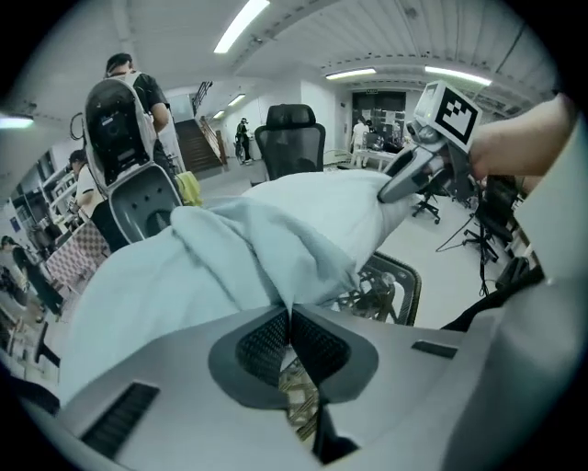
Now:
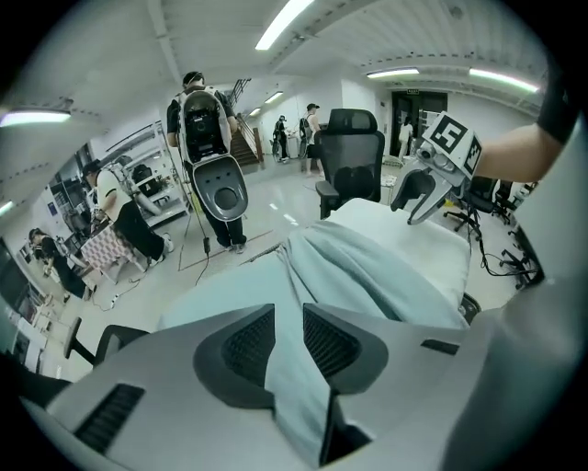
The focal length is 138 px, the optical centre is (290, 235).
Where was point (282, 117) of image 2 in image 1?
[244, 119]
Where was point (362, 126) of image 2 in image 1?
[302, 120]
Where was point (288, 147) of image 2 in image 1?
[250, 149]
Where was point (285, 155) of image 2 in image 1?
[248, 157]
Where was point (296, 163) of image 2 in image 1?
[259, 165]
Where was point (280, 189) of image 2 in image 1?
[241, 191]
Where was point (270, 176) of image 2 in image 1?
[234, 178]
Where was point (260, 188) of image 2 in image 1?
[223, 190]
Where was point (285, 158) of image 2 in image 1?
[248, 160]
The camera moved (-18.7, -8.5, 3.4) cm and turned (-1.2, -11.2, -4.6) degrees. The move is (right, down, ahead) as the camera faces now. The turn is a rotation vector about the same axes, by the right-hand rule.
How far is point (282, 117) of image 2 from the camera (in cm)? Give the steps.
Same point in image 1: (244, 119)
Lens distortion: too large to triangulate
Estimated depth: about 372.2 cm
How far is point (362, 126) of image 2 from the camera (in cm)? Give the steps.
Same point in image 1: (302, 120)
Lens distortion: too large to triangulate
Estimated depth: about 73.6 cm
